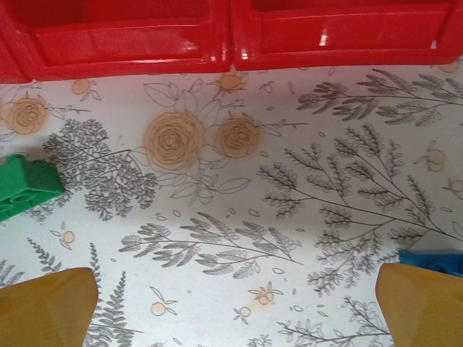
Starting above the blue brick near (430, 259), does the gripper need to move left in the image to reach the loose green brick near (25, 187)?
yes
Viewed from the camera, which direction does the blue brick near (430, 259) move if it trades places with the loose green brick near (25, 187): left or right?
left
